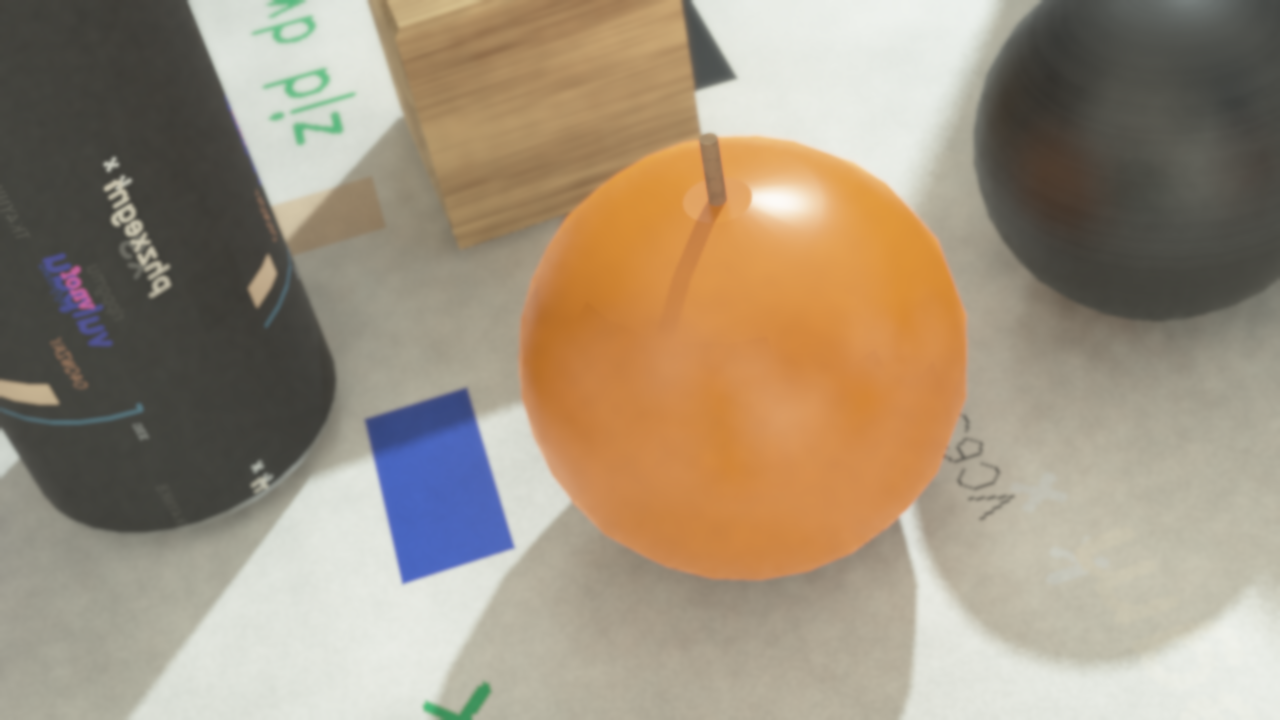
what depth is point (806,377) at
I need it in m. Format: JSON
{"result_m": 0.204}
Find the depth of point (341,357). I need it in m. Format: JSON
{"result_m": 0.291}
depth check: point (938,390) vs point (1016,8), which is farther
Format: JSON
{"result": "point (1016,8)"}
